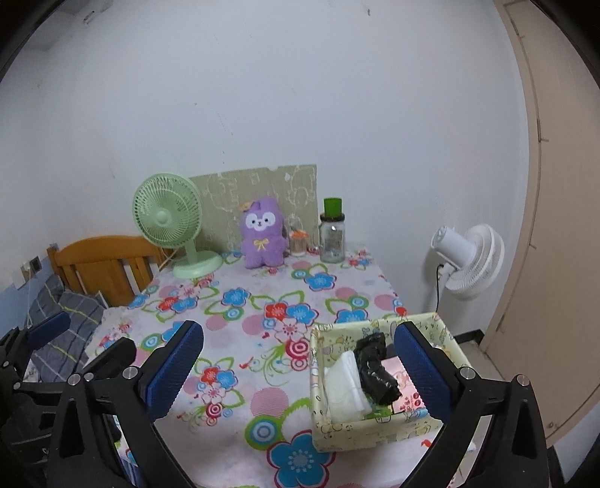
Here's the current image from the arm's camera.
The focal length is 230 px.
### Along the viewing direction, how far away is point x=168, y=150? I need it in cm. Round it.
65

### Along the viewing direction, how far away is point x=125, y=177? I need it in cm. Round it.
67

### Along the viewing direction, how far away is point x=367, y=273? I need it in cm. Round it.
62

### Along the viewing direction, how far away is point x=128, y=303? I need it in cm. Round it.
88

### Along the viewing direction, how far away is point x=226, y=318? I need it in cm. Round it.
48

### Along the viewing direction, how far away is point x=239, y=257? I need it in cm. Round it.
76

